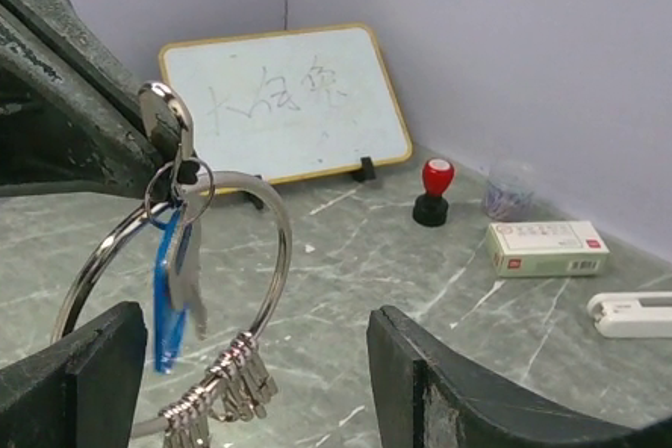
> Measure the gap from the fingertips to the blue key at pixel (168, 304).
roughly 2.4 centimetres
